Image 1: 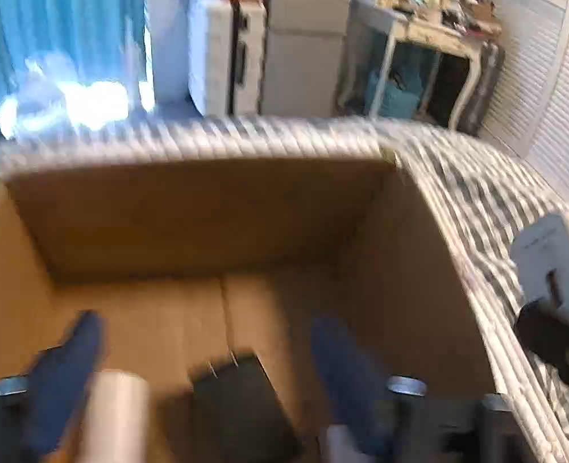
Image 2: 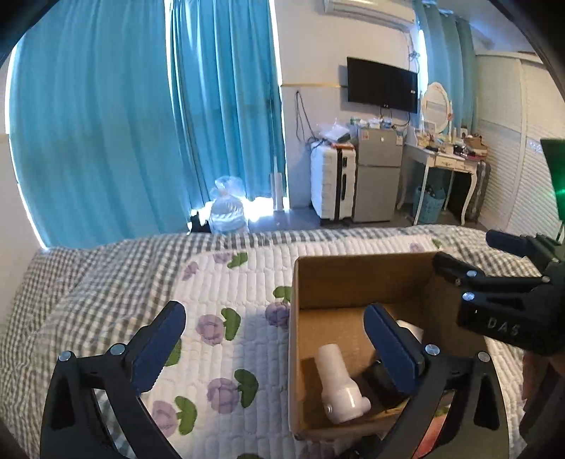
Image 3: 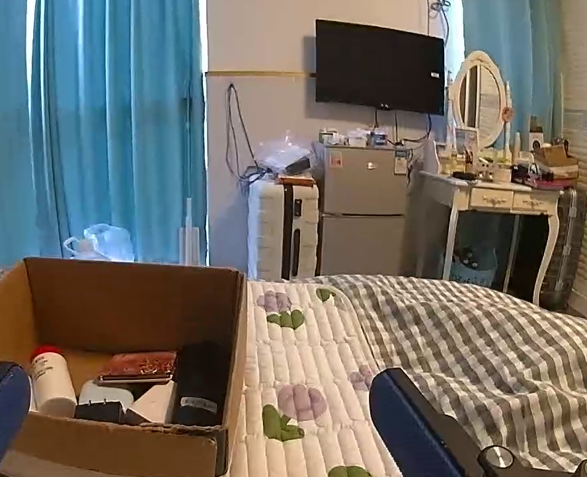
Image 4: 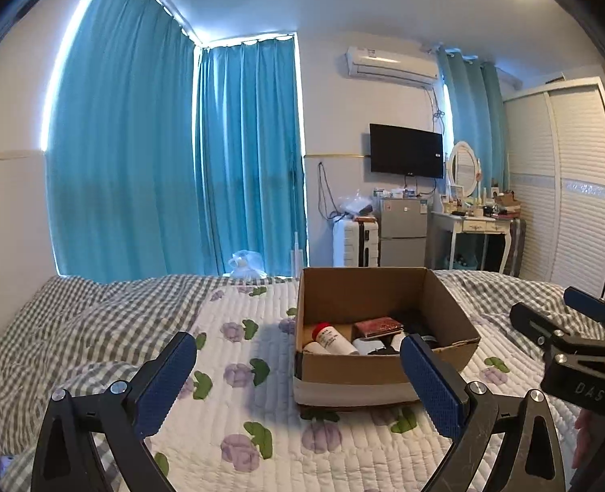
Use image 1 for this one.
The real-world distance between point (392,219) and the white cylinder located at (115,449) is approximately 197 millimetres.
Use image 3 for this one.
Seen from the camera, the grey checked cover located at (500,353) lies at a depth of 370 millimetres.
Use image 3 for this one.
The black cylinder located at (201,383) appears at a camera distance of 320 millimetres.
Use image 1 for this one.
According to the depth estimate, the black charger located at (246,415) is 153 millimetres from the camera.
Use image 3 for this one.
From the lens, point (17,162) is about 1664 millimetres away.
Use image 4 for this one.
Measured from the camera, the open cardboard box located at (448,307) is 305 millimetres away.
